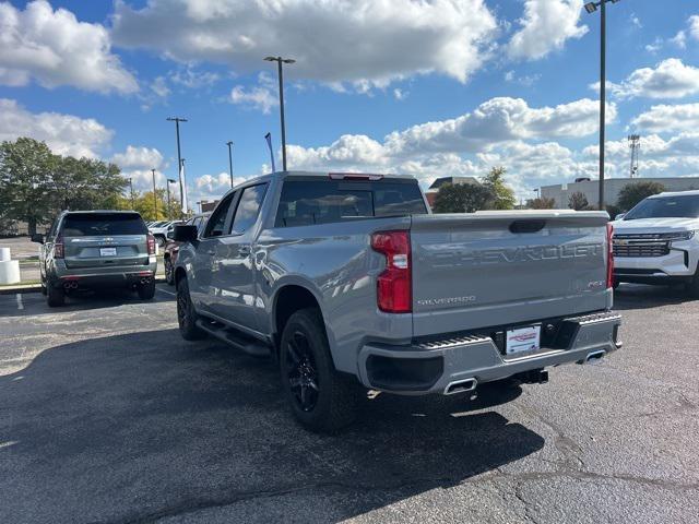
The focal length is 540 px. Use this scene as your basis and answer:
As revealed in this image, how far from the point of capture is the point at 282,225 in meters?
4.72

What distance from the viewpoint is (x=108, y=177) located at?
246 feet

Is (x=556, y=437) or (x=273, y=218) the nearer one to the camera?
(x=556, y=437)

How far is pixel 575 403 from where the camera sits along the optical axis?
177 inches

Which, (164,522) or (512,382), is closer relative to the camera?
(164,522)

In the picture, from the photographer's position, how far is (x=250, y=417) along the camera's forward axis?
433cm

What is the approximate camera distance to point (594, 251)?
3.92 meters

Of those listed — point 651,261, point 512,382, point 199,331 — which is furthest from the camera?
point 651,261

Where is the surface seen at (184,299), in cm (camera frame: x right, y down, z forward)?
(-216, 49, 707)

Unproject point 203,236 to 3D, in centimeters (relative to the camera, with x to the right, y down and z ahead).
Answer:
(-169, -30, 625)

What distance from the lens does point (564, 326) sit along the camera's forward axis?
147 inches

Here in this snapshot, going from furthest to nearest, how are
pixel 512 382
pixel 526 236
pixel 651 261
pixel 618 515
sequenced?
pixel 651 261 → pixel 512 382 → pixel 526 236 → pixel 618 515

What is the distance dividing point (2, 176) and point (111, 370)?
250ft

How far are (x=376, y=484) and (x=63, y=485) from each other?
1.89 meters

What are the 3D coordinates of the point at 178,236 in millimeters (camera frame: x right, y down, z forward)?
(-1987, -298, 6281)

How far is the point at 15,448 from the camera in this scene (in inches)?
151

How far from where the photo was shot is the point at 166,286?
546 inches

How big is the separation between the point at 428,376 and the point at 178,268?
5.01 m

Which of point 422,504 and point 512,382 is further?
point 512,382

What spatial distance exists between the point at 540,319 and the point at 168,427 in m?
2.86

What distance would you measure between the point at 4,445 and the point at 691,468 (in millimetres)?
4604

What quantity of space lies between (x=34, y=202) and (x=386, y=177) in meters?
76.3

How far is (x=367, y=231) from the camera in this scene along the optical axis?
10.6 ft
